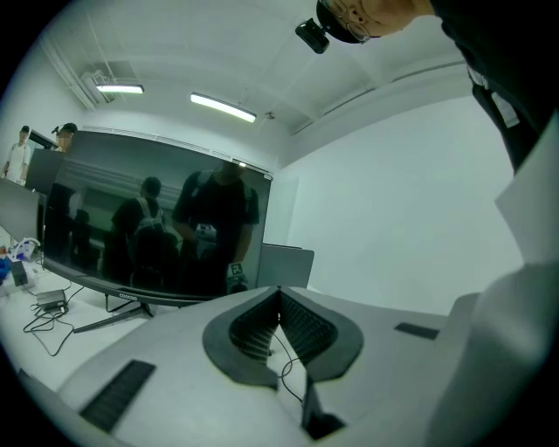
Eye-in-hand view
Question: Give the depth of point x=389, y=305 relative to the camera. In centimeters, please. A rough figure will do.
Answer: 85 cm

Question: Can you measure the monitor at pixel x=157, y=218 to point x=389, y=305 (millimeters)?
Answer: 1583 mm

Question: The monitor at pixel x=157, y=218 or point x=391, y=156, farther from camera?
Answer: point x=391, y=156

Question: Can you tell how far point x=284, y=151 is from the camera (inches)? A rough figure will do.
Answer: 116 in

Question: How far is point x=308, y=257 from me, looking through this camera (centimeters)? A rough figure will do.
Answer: 57 cm

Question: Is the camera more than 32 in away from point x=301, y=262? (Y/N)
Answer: N

